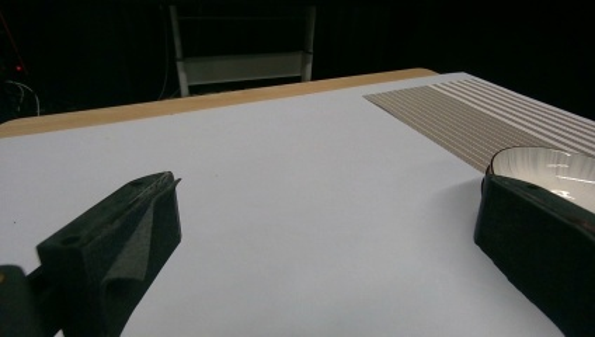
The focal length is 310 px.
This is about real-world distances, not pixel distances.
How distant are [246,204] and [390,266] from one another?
0.429ft

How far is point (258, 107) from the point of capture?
0.442m

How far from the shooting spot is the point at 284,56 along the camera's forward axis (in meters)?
1.797

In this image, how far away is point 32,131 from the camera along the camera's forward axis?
1.255 feet

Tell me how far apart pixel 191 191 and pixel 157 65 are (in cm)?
153.6

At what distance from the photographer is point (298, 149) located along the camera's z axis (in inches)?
14.00

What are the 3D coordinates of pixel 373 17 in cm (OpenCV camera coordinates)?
(36.6, -72.7, 145.6)

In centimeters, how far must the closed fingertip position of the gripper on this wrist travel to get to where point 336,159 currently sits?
23.2

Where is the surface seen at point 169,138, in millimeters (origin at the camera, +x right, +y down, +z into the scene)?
(-151, -36, 356)

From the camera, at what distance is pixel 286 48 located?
1.796 metres

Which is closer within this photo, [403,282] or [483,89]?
[403,282]

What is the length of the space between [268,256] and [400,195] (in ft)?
0.479

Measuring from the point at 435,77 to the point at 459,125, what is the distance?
20.9cm

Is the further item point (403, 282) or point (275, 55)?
point (275, 55)

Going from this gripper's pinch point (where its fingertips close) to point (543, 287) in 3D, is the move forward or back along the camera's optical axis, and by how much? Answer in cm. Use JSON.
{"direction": "back", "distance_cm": 4.7}

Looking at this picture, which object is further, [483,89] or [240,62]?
[240,62]

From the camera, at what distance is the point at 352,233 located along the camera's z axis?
0.253m

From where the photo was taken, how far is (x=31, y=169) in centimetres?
29.4

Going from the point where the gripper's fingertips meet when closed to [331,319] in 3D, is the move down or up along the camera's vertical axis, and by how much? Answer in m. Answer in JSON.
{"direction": "down", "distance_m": 0.087}

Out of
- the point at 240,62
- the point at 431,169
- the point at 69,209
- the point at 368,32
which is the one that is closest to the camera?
the point at 69,209

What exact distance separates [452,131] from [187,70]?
149.8cm

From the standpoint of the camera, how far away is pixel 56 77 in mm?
1391

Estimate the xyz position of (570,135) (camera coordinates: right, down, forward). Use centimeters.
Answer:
(38.6, -4.7, 42.8)

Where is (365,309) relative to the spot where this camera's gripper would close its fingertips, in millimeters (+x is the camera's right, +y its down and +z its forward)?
(35, 84, 84)

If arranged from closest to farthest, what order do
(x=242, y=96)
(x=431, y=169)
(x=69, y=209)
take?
(x=69, y=209) → (x=431, y=169) → (x=242, y=96)

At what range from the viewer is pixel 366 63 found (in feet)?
5.148

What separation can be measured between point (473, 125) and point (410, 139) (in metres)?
0.117
